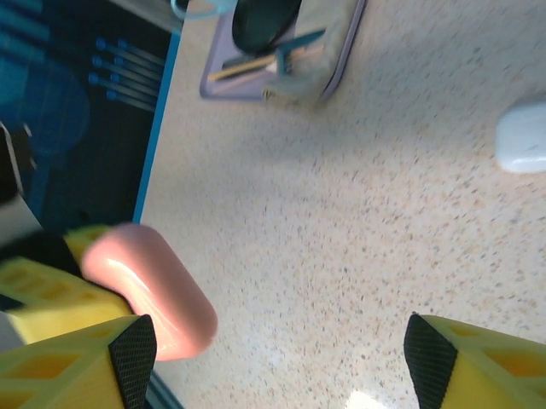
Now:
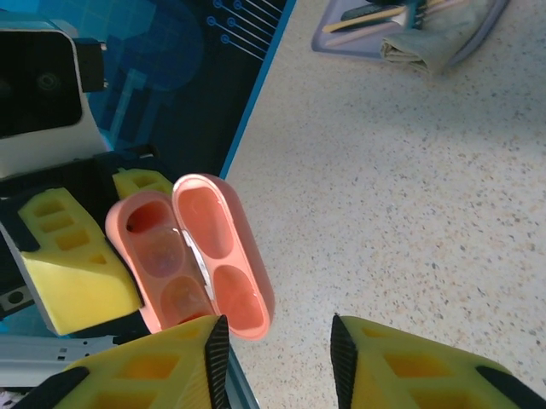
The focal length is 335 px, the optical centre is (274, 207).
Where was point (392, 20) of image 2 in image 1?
[266, 68]
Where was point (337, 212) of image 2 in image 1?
[255, 242]
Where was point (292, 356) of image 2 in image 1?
[243, 391]
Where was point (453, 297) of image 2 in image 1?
[366, 292]
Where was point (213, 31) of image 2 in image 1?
[97, 89]
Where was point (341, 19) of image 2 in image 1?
[222, 68]
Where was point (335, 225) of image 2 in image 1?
[256, 254]
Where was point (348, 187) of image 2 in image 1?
[260, 217]
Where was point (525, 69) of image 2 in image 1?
[373, 100]
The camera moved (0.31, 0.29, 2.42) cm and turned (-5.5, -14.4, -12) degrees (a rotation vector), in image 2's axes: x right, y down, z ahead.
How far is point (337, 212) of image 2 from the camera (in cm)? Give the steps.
In image 1: (255, 242)
Lens distortion: small
With the camera's turn undone = (255, 242) rotated by (5.5, 14.4, 12) degrees = (336, 214)
Parallax in y = 214 - 212 = 2 px, too small to triangulate
Depth by eye ≈ 38.3 cm
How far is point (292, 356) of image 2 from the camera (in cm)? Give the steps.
In image 1: (243, 391)
Lens distortion: small
With the camera's turn undone = (243, 391) rotated by (5.5, 14.4, 12) degrees = (294, 349)
Parallax in y = 349 - 356 = -7 px, too small to triangulate
Depth by eye ≈ 37.7 cm
